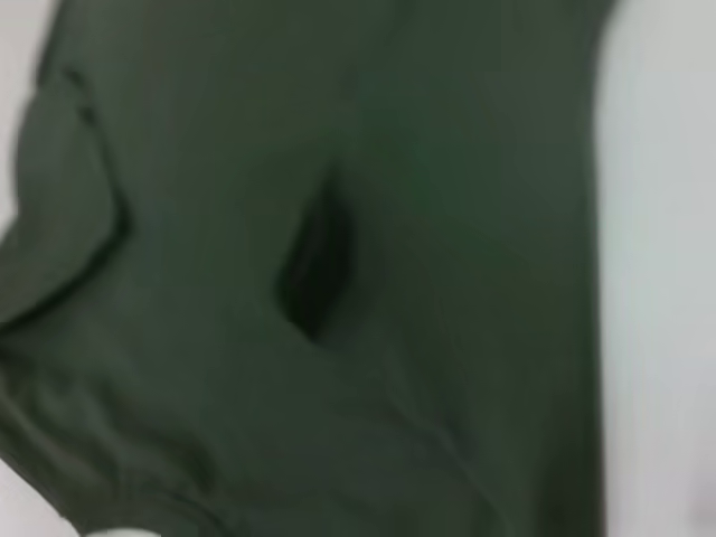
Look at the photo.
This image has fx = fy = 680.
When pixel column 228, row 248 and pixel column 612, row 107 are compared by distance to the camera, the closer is pixel column 612, row 107.
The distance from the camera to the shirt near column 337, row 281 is 34.0 centimetres.
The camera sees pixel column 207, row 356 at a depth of 39.6 centimetres.
